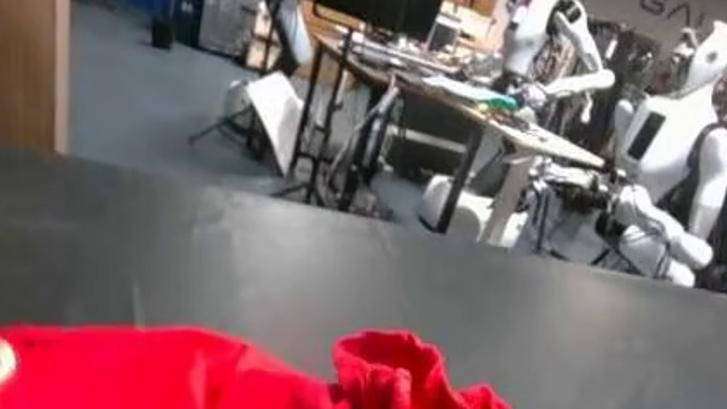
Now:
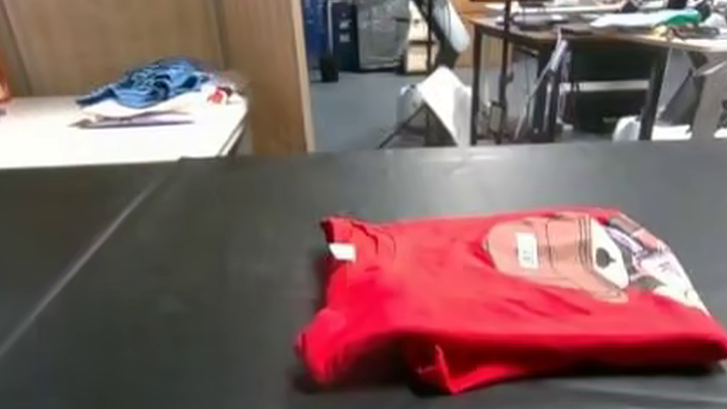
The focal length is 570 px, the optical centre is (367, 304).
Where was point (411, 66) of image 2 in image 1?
[251, 60]
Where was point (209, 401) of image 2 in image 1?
out of view
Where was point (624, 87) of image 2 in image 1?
[443, 145]
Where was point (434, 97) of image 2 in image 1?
[263, 102]
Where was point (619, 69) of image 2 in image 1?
[441, 127]
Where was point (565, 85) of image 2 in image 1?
[393, 127]
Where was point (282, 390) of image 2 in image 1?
out of view
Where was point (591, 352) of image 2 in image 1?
out of view
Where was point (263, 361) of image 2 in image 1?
out of view
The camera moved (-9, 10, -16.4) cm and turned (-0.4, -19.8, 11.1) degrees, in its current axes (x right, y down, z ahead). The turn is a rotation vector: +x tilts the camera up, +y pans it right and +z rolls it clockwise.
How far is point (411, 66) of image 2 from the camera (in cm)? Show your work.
In image 1: (251, 60)
Lens distortion: small
Without the rotation = (251, 60) rotated by (0.4, 19.8, -11.1) degrees = (404, 68)
Parallax in x = 404 − 411 = -7 px, too small to triangulate
Estimated depth ≈ 574.1 cm
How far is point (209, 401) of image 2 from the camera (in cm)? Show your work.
In image 1: out of view, so can't triangulate
Estimated depth ≈ 34.4 cm
